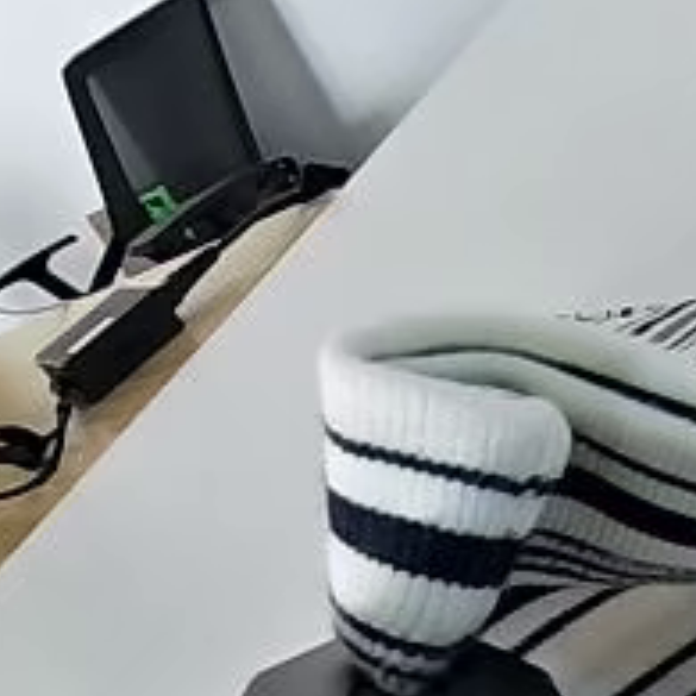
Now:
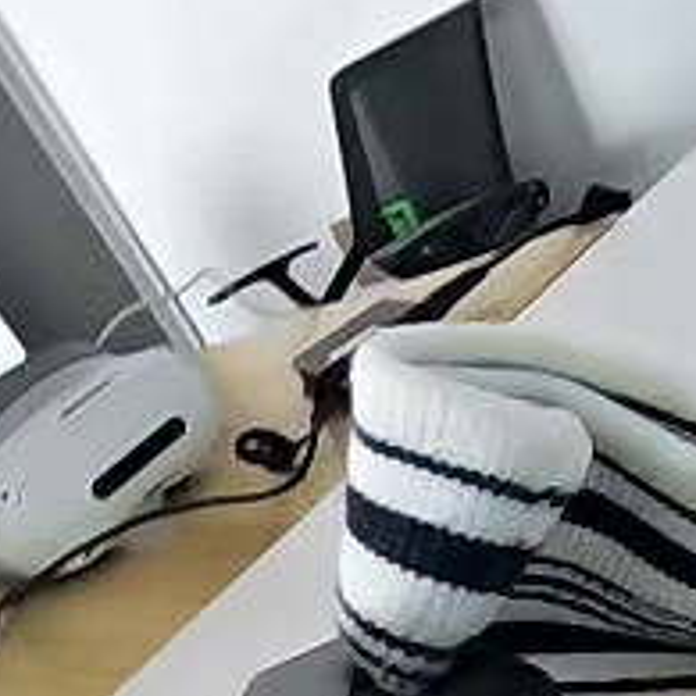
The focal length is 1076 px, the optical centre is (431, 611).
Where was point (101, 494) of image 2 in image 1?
out of view
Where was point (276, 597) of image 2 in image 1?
[39, 591]
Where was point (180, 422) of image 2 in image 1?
out of view
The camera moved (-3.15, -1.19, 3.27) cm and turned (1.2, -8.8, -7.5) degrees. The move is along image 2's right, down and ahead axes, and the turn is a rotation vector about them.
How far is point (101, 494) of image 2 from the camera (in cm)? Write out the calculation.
Same point in image 1: out of view, so can't triangulate
Depth ≈ 58.9 cm
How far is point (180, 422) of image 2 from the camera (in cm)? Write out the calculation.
Same point in image 1: out of view, so can't triangulate
Depth ≈ 61.9 cm
